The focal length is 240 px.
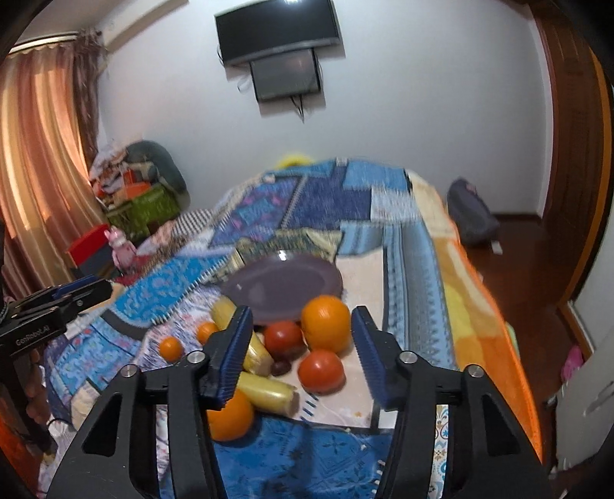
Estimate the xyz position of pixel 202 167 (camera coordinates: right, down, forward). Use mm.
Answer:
(-711, -638, 1550)

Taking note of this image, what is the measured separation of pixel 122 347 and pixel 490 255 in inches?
67.97

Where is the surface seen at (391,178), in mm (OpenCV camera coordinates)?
(268, -225, 640)

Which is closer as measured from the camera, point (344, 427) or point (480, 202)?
point (344, 427)

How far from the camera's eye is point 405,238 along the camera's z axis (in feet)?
1.322

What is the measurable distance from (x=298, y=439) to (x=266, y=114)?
1567 millimetres

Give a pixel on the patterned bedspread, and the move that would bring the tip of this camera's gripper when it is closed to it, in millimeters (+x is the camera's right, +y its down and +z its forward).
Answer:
[330, 453], offset (25, 136, 22)

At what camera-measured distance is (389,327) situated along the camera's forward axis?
267mm

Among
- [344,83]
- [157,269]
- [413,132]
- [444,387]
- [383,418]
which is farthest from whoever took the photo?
[413,132]

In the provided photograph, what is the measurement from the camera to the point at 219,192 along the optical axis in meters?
1.654

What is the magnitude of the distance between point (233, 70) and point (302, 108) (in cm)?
54.2

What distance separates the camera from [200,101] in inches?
50.10

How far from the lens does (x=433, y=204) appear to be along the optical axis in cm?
58.5

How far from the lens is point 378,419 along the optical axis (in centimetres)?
17.3

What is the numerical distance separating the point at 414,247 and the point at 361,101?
4.115 ft

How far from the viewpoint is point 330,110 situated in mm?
1251

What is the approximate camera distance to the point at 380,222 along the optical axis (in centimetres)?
51.5

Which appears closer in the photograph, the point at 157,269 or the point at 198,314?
the point at 198,314
